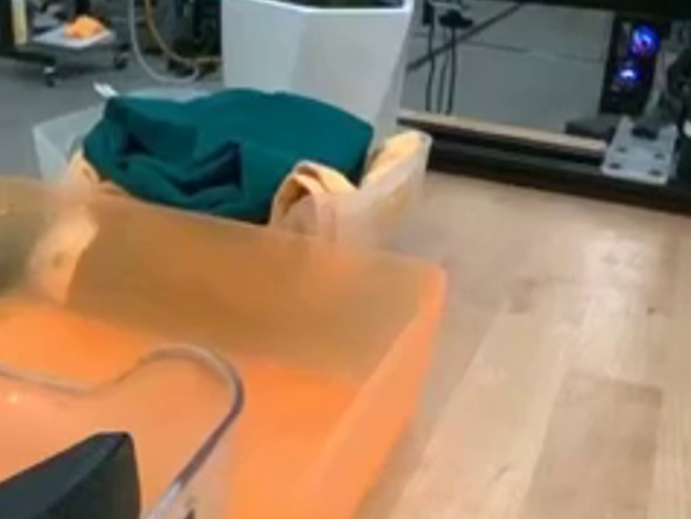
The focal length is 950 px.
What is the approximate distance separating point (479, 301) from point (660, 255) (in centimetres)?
16.3

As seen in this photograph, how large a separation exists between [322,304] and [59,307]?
0.481 feet

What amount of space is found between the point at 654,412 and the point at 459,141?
1.333 ft

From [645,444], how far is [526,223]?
0.935 ft

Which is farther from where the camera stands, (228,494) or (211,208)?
(211,208)

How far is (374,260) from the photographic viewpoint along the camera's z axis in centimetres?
42.6

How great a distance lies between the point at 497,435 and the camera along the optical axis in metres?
0.42

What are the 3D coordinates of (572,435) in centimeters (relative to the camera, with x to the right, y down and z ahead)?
(10.5, 8.1, 42.7)

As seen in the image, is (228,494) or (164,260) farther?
(164,260)

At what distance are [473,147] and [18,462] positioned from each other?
0.57 meters

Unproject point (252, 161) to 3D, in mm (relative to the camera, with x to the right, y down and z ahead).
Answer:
(-46, -48, 478)

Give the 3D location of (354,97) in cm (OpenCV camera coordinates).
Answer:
(0.7, -11.1, 65.7)

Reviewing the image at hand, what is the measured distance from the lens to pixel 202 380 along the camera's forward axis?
248 mm

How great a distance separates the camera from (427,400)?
450mm

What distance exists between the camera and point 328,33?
629mm

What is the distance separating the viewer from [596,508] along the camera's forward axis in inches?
14.95

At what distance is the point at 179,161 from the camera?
48.5 centimetres

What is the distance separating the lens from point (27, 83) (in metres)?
3.62

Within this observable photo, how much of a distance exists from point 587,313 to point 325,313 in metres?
0.18

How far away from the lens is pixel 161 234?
1.510ft
